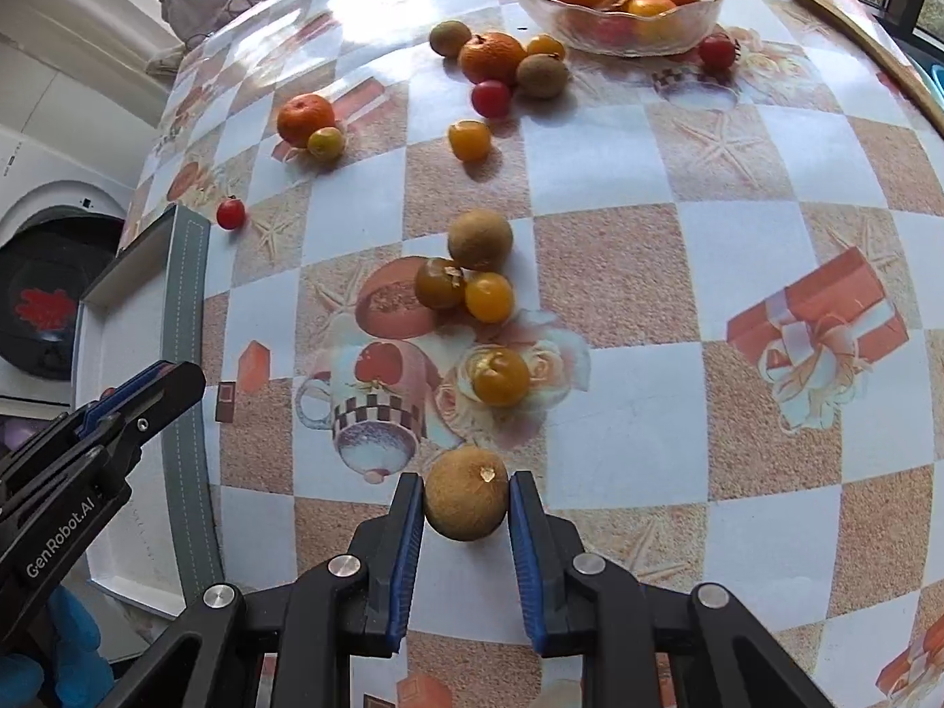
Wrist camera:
Measure the width of the brown longan at (x=466, y=494) from the image. Use m. Round it. 0.02
